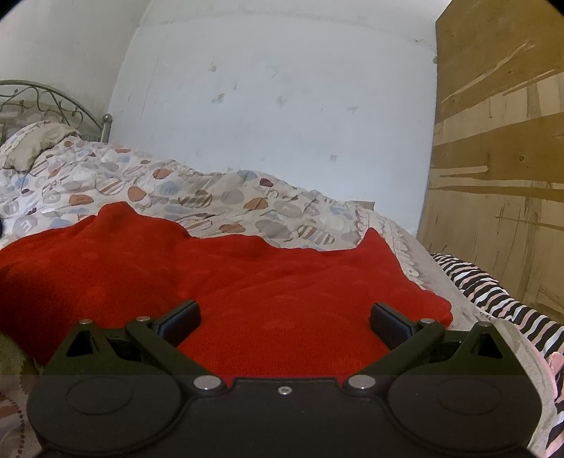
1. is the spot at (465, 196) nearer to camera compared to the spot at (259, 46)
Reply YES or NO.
YES
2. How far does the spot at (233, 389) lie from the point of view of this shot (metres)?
It's 0.05 m away.
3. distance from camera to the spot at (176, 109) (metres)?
Roughly 1.50 m.
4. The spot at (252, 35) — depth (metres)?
1.36 m.
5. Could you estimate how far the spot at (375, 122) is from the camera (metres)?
1.41 m, roughly.
